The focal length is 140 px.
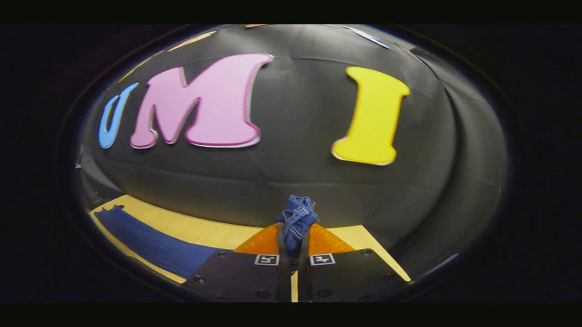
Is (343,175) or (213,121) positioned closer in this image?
(213,121)

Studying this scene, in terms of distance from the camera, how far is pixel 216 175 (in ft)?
0.961

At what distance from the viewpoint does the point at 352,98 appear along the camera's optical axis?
21.7 cm

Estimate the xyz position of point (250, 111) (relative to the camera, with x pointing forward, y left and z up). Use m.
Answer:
(0.221, 0.076, 0.132)

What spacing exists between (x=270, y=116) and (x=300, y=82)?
97mm

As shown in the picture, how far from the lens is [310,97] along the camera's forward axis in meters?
0.216

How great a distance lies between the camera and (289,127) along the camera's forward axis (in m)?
0.251

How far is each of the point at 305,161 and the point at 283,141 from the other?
6.9 centimetres

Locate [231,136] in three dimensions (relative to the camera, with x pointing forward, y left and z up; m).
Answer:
(0.244, 0.119, 0.084)

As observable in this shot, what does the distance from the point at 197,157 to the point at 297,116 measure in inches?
9.63

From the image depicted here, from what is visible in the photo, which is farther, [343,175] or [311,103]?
[343,175]

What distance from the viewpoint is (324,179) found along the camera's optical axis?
325mm

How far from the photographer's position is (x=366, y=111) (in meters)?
0.230

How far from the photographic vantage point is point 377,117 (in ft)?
0.773

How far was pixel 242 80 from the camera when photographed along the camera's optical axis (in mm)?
180

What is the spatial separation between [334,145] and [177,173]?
415 mm

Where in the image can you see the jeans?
(297, 221)
